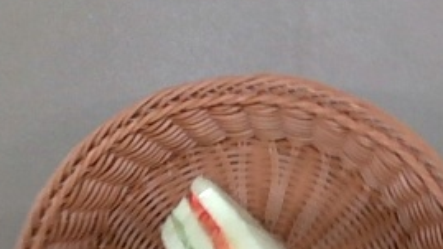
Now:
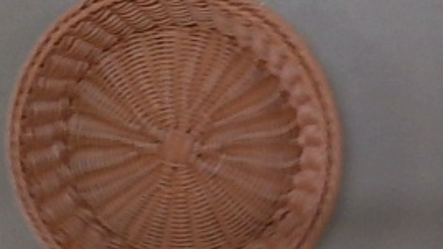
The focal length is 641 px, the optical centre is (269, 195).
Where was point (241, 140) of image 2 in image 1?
out of view
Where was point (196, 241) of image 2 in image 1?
out of view
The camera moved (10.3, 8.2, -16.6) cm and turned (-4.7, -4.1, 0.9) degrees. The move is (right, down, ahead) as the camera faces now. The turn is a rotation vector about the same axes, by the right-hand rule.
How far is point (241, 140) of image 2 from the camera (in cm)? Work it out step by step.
Same point in image 1: out of view, so can't triangulate
Depth ≈ 58.4 cm
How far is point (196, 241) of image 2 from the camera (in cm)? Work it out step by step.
Same point in image 1: out of view, so can't triangulate
Depth ≈ 60.5 cm
